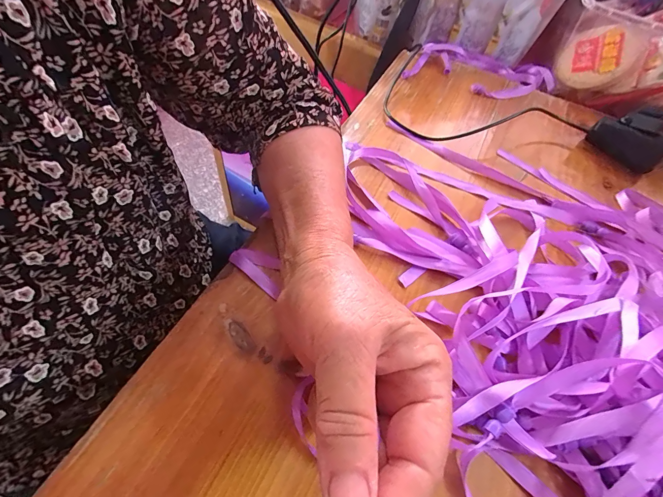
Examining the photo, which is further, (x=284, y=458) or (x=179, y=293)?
(x=179, y=293)

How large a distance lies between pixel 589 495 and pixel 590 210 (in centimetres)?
23.6

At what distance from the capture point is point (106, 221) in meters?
0.24

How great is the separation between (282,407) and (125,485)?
0.09 m

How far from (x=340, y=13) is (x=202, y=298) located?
52.8 cm

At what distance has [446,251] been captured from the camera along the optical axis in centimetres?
27.0

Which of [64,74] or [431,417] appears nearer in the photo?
[431,417]

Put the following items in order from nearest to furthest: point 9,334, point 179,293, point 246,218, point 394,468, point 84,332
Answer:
1. point 394,468
2. point 9,334
3. point 84,332
4. point 179,293
5. point 246,218

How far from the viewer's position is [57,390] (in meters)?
0.25

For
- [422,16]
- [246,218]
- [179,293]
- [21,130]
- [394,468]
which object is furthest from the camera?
[246,218]

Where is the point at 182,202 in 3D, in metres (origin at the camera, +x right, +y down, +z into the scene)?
(-0.142, -0.043, 0.319)

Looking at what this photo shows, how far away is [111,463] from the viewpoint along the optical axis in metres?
0.18

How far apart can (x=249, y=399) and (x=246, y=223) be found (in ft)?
3.05

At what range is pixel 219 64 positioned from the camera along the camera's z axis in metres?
0.24

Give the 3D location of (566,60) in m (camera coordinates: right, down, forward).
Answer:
(0.316, -0.253, 0.452)

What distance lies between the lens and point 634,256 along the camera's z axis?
0.936 ft

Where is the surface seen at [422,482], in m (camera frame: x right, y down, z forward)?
(0.031, 0.080, 0.114)

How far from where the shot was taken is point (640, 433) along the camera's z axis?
7.09 inches

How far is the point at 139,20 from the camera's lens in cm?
20.5

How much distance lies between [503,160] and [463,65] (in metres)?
0.19

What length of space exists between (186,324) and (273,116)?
0.559 ft

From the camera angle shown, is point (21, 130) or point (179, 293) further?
point (179, 293)

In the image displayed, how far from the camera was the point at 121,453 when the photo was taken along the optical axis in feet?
0.60
